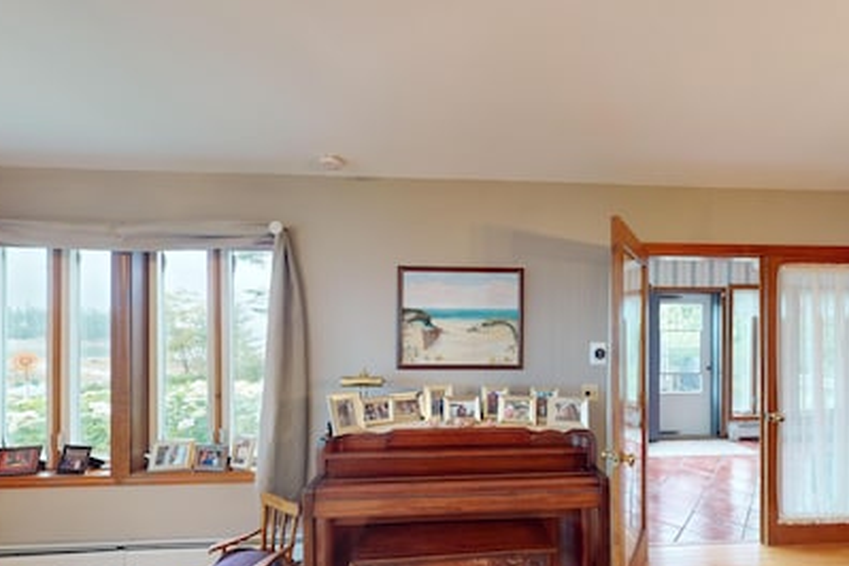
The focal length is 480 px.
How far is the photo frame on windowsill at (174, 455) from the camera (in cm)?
295.9
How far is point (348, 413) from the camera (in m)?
2.576
